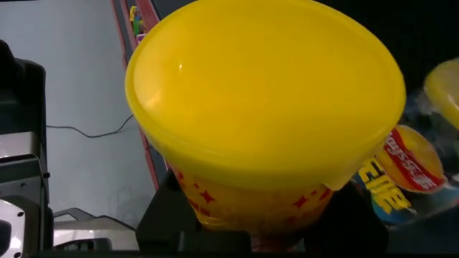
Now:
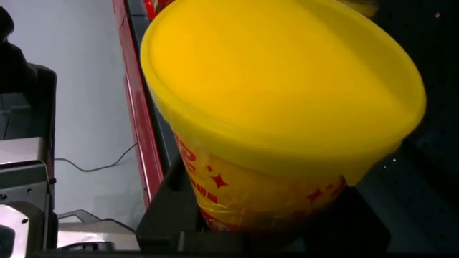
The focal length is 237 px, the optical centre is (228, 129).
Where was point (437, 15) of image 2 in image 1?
out of view
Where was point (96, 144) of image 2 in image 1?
[100, 114]
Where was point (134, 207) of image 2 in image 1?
[137, 166]
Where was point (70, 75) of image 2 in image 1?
[72, 54]
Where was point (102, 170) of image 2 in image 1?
[107, 135]
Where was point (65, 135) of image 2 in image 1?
[70, 106]
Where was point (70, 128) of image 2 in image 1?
[75, 100]
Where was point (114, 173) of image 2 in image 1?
[117, 138]
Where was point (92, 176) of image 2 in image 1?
[98, 141]
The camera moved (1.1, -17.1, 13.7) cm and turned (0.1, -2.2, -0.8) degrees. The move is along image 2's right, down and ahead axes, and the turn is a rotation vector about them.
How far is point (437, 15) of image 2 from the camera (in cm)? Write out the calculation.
In image 1: out of view, so can't triangulate
Estimated depth ~ 24.9 cm
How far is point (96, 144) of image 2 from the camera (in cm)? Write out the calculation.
In image 1: (100, 114)
Lens distortion: small
With the camera's turn undone = (100, 114) rotated by (-0.1, 2.2, 0.8) degrees = (112, 113)
Disparity in y = 113 - 144 = -31 px
Pixels from centre = 113 - 129 = -16 px
Depth = (focal length * move down - pixels from centre * move ahead) / disparity = (237 * (-17.1) - (-16) * 13.7) / (-31) = (-4052.7 - (-219.2)) / (-31) = -3833.5 / (-31) = 123.7 cm
